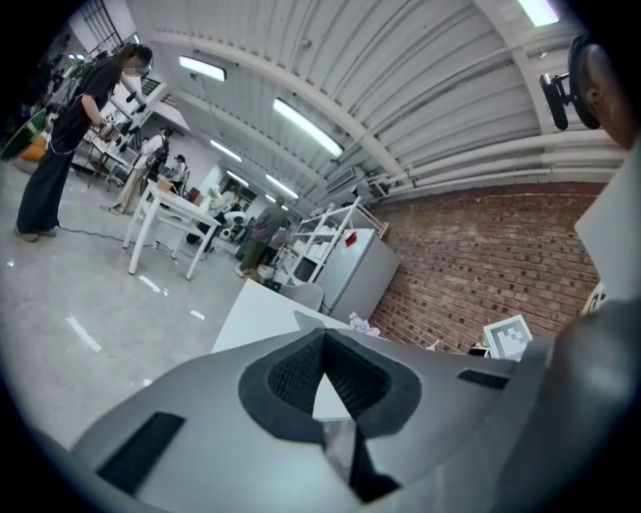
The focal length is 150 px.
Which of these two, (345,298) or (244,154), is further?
(244,154)

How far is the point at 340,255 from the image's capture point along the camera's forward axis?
1638mm

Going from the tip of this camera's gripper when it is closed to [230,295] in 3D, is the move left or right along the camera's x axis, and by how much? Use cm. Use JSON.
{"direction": "left", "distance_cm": 128.5}

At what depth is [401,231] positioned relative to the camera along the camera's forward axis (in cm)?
192.7

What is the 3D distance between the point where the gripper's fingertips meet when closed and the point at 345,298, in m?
1.32

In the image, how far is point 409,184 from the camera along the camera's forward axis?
1.82m

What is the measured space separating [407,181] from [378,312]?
1.86 metres

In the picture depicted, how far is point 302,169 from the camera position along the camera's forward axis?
11.562ft

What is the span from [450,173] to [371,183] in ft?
4.22

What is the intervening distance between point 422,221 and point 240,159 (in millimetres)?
5396

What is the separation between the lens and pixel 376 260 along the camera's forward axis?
144.8cm

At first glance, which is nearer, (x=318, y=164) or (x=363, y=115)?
(x=363, y=115)

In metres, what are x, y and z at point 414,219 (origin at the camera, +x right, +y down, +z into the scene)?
(1.231, -0.463, 1.824)

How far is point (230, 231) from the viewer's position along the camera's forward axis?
4.85 meters

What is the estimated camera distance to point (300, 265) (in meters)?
2.56

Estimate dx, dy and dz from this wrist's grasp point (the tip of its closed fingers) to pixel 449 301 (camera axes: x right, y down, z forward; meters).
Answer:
(1.058, 0.339, 0.914)

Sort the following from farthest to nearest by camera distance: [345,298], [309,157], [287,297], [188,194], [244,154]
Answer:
[188,194], [244,154], [309,157], [287,297], [345,298]

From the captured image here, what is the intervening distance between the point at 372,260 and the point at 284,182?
14.346 ft

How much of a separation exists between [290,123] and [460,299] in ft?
11.69

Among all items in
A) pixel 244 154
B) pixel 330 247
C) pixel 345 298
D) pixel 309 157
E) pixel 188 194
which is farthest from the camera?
pixel 188 194

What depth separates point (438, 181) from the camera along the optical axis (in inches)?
57.54

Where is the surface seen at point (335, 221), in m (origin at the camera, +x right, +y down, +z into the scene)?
(0.247, -0.623, 2.852)

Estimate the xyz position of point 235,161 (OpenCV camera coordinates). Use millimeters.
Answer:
(-3097, -3334, 4520)

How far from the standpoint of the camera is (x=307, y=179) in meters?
4.08

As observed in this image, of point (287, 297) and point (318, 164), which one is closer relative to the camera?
point (287, 297)

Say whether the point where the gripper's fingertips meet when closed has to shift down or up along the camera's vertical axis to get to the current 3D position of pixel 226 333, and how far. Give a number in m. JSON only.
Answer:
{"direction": "down", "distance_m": 0.127}

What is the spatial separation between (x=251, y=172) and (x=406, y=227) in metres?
5.29
